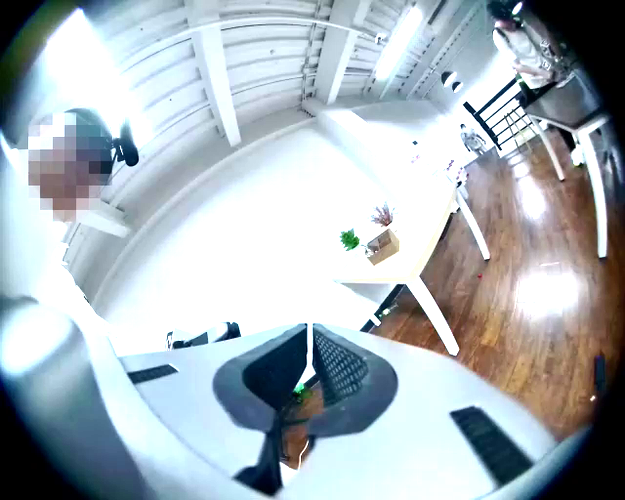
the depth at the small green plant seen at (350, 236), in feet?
4.4 ft
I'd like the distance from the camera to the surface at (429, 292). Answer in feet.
4.1 ft
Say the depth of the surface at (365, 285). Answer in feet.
5.1 ft
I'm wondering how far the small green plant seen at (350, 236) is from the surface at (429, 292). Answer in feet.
3.3 ft
